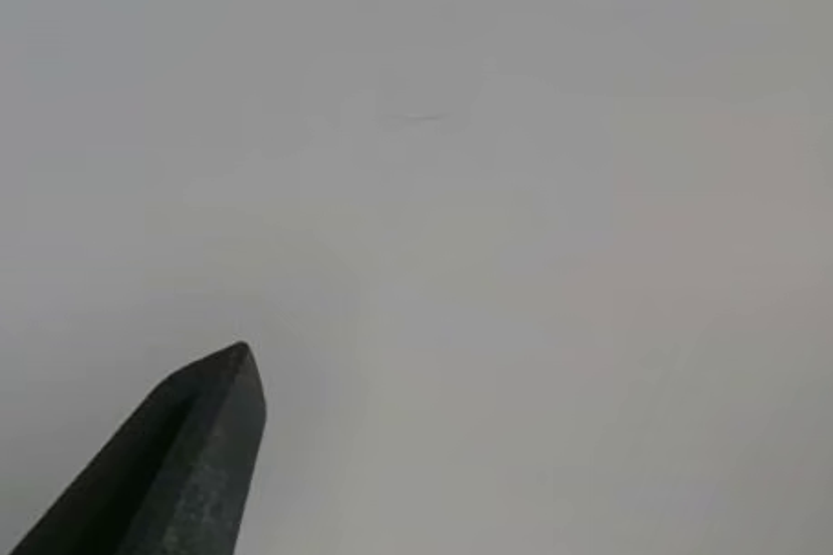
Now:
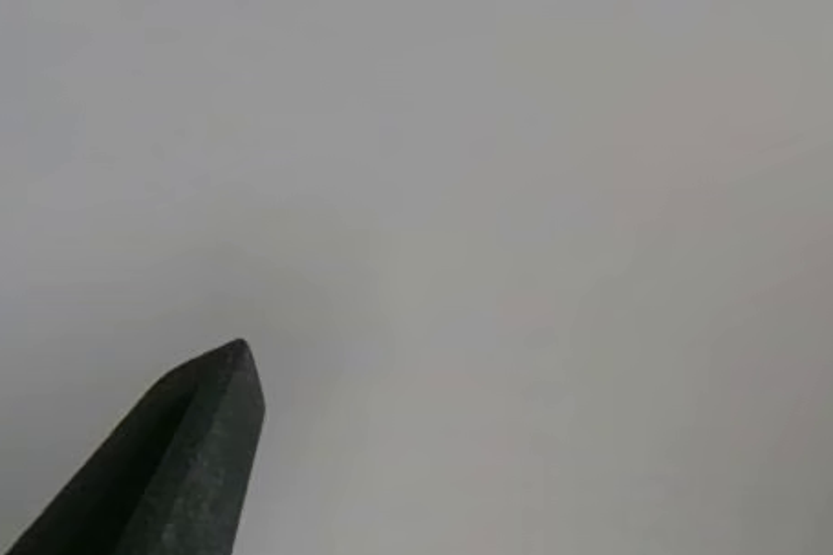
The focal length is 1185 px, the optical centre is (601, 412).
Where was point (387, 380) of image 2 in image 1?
[453, 500]
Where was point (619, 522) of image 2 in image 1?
out of view
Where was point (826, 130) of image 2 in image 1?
out of view
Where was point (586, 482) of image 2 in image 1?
out of view
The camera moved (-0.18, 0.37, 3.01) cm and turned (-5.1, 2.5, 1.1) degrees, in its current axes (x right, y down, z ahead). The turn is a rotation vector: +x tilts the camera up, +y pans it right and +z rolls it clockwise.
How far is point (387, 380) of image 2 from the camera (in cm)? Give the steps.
Match in image 1: (453, 500)
Lens distortion: small
Corrected for the turn = (453, 500) rotated by (5.1, -2.5, -1.1) degrees = (401, 398)
Disparity in y = 398 - 380 = 18 px
Pixels from centre = 398 - 412 = -14 px
Depth = (focal length * move down - pixels from centre * move ahead) / disparity = (1185 * 0.37 - (-14) * 3.01) / 18 = (438.45 - (-42.14)) / 18 = 480.59 / 18 = 26.7 cm
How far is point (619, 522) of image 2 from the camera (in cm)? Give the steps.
Match in image 1: out of view, so can't triangulate
Depth by eye: about 27.5 cm
